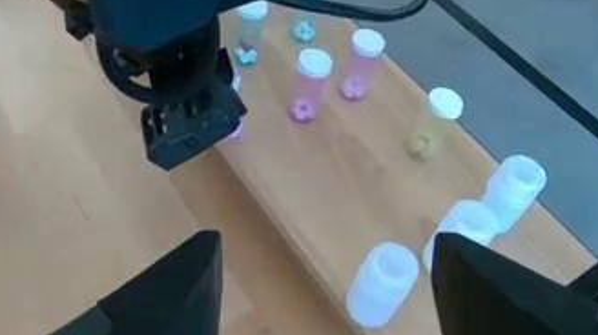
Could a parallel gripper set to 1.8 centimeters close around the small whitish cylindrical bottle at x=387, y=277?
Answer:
nope
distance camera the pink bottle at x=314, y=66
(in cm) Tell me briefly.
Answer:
45.6 centimeters.
